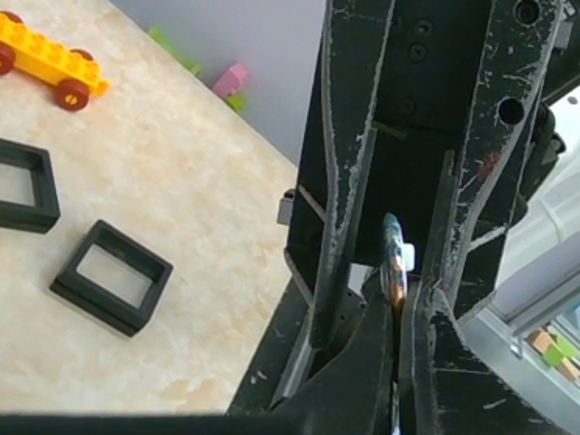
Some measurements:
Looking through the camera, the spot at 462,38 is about 21 cm away.
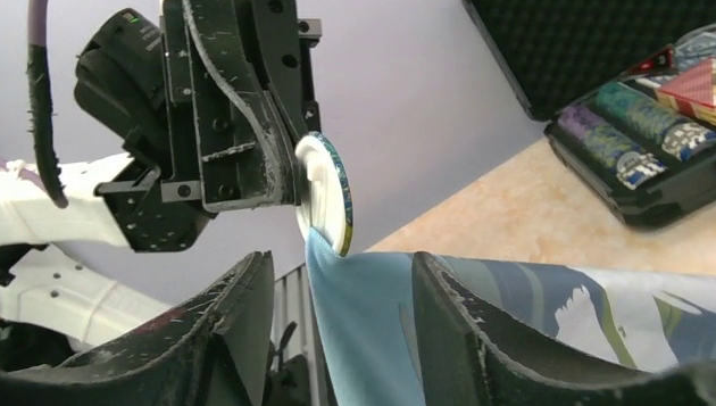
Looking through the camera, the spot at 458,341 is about 9 cm away.
